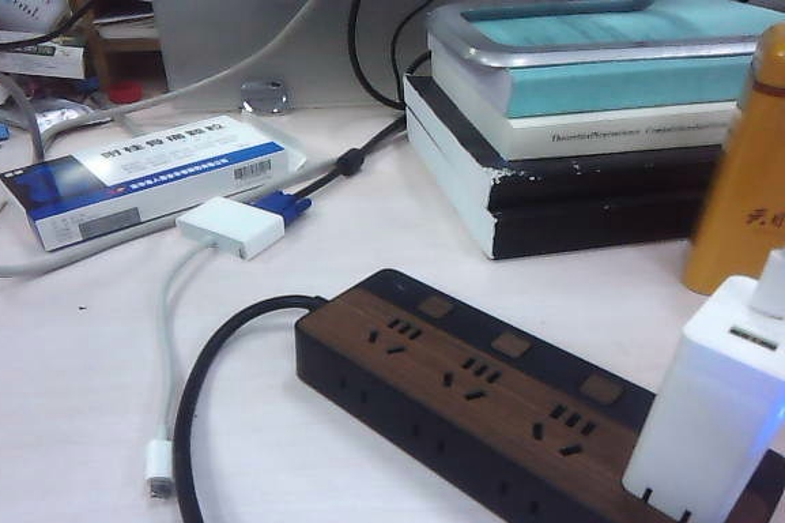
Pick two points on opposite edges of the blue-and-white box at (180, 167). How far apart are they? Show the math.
Real span ≈ 18.8 cm
Edge pixels: (25, 212), (274, 140)
Apparent span = √((274 − 25)² + (212 − 140)²) = 259 px
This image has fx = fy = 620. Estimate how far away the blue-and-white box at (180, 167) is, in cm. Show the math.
Depth = focal length × real span / apparent span = 620 × 18.8 / 259 = 45.0 cm
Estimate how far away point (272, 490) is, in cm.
25.7
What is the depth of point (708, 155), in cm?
39.7
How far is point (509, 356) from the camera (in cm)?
27.5
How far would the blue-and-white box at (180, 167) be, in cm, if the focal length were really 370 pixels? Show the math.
Depth = focal length × real span / apparent span = 370 × 18.8 / 259 = 26.9 cm
